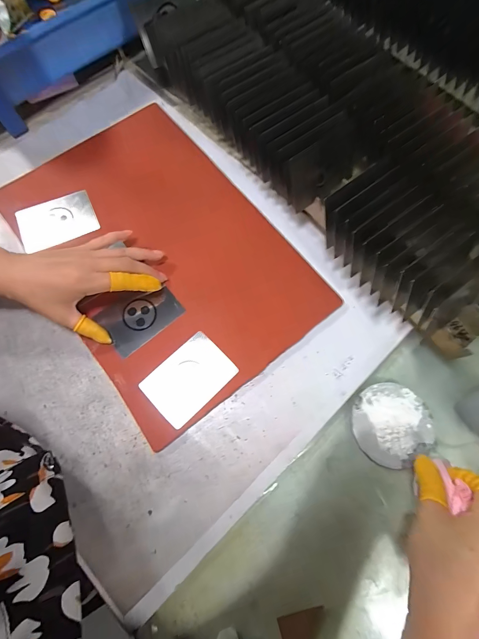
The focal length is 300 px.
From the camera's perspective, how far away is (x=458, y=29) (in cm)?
45.0

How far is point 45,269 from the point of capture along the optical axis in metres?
0.280

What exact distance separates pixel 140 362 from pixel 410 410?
29.4 cm

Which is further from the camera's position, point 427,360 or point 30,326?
point 427,360

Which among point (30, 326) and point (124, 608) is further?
point (30, 326)

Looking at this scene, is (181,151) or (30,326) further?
(181,151)

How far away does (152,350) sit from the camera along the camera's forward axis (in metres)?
0.324

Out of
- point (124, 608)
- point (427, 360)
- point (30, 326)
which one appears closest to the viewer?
point (124, 608)

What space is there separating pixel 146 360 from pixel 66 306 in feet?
0.316

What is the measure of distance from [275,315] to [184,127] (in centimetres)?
31.4

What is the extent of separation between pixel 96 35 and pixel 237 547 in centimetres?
65.5

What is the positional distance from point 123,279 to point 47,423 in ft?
0.559

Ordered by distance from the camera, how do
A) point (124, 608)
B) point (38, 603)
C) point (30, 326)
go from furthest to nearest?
point (30, 326) > point (124, 608) > point (38, 603)

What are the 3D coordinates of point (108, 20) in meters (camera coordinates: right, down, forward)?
(-0.177, -0.402, 0.412)

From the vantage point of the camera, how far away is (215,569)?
276 millimetres

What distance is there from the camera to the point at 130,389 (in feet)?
1.008

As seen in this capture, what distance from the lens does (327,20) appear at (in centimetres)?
37.6

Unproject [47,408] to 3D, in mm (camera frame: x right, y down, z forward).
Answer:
(-204, 95, 304)

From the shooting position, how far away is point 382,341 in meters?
0.349

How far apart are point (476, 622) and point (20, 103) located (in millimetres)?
724

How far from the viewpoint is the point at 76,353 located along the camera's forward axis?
0.324 m

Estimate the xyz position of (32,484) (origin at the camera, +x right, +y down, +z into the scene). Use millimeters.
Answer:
(-147, 117, 201)

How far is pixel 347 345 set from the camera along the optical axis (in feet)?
1.130
